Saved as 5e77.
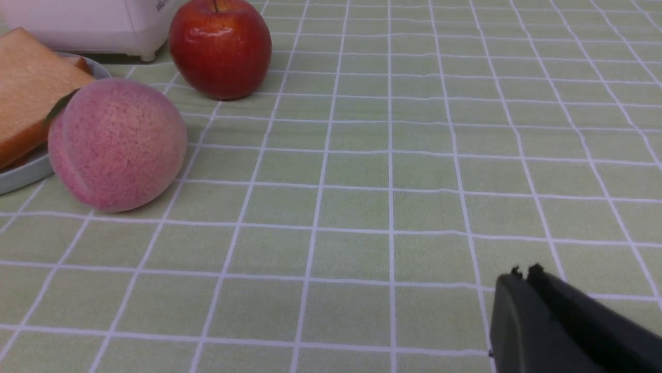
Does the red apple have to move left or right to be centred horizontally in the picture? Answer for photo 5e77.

right

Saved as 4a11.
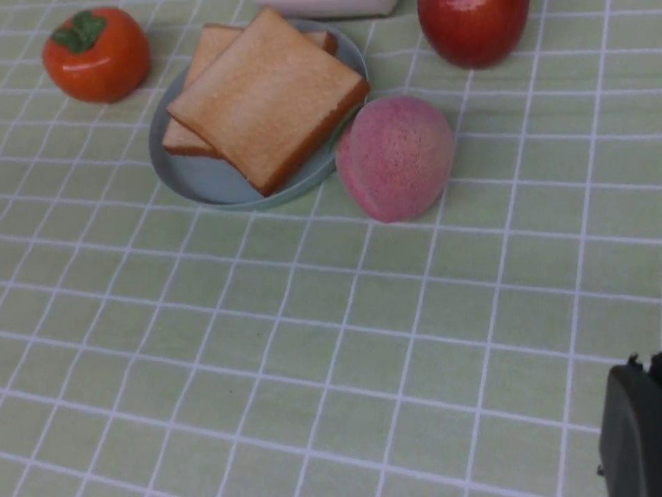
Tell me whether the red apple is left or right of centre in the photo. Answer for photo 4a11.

right

